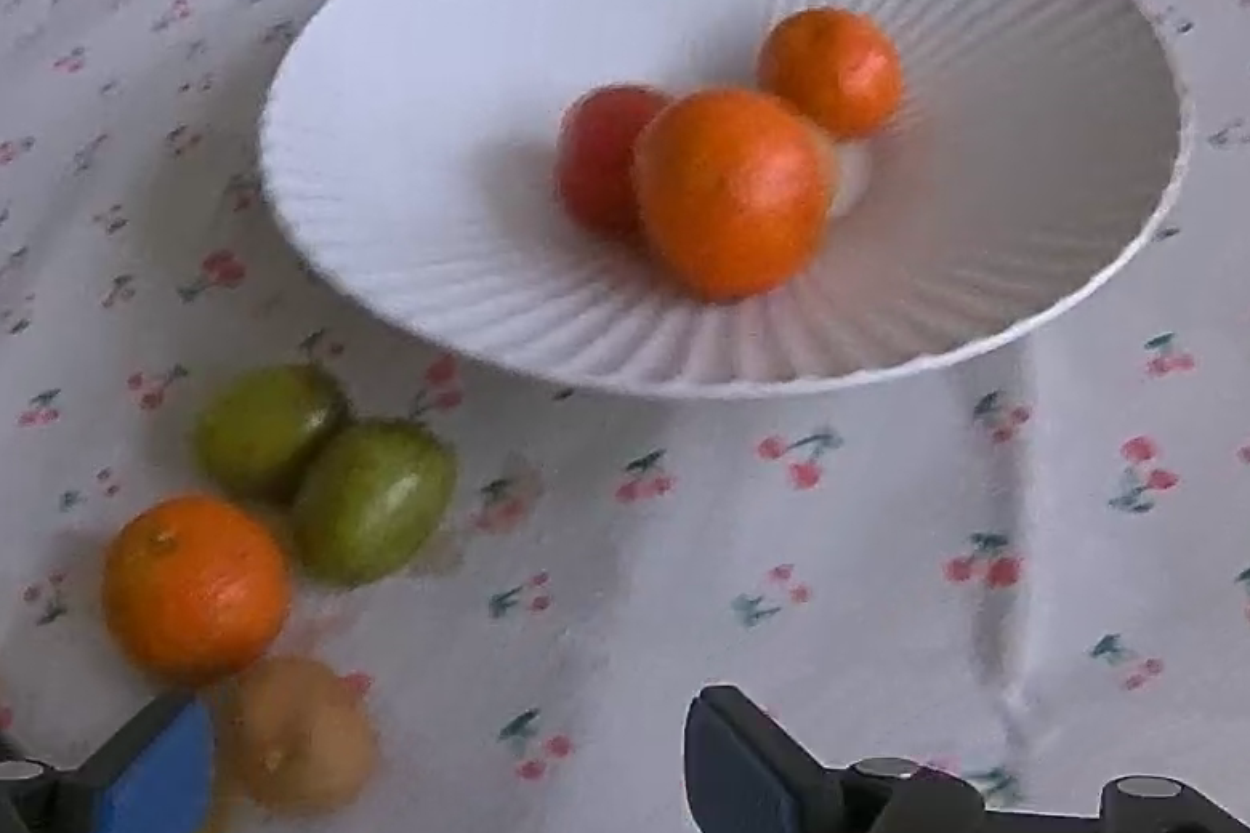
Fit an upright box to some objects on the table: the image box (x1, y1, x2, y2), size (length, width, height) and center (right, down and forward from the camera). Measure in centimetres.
green fruit: [293, 421, 455, 585]; [3.4, 2.1, 2.1]; [-4.8, 1.8, 22.8] cm

